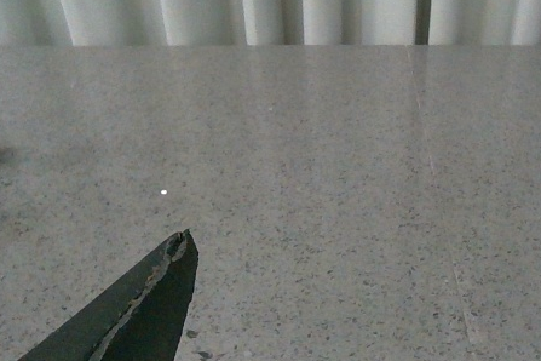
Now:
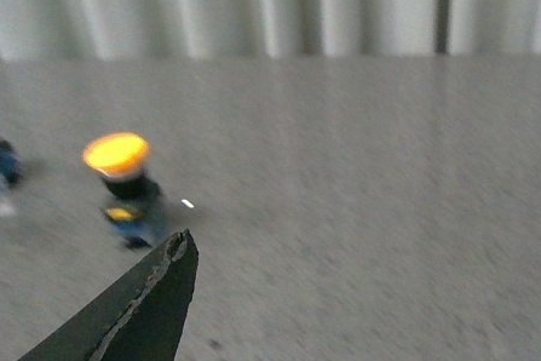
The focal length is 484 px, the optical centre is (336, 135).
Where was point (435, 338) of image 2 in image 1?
[413, 325]
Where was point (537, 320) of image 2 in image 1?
[515, 307]
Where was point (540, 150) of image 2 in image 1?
[518, 141]
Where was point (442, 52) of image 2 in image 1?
[422, 44]
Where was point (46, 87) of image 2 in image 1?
[16, 73]
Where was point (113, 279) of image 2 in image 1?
[84, 268]
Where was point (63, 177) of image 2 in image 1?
[33, 165]
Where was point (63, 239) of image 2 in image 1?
[32, 228]
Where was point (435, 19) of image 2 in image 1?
[415, 10]
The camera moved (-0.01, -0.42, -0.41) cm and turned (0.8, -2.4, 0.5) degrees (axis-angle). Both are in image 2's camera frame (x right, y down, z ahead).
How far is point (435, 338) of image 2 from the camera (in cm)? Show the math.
Same point in image 1: (413, 325)
Lens distortion: small
Corrected for the turn = (413, 325) rotated by (-0.8, 2.4, -0.5) degrees = (436, 334)
Parallax in y = 334 − 338 = -4 px, too small to triangulate
Estimated depth ≈ 26.2 cm
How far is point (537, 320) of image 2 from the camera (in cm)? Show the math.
Same point in image 1: (515, 307)
Lens distortion: small
Corrected for the turn = (515, 307) rotated by (-0.8, 2.4, -0.5) degrees = (541, 316)
Parallax in x = 541 − 537 = 4 px, too small to triangulate
Estimated depth ≈ 26.9 cm
